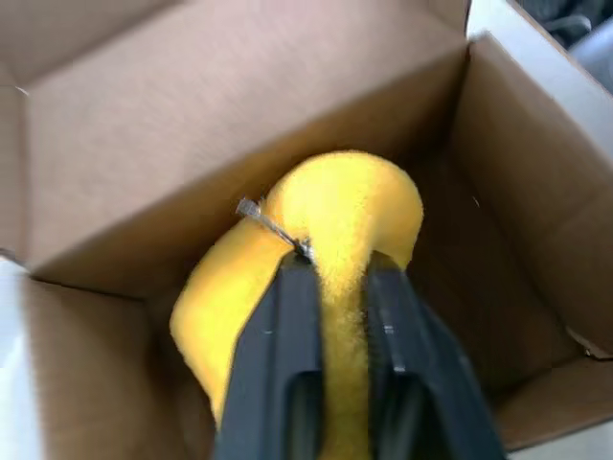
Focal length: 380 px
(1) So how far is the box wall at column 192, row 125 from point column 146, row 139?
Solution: Roughly 0.015 m.
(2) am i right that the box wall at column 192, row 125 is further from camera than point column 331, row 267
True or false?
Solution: True.
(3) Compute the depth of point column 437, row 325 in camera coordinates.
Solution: Roughly 0.064 m.
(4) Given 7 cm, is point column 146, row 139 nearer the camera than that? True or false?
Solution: False.
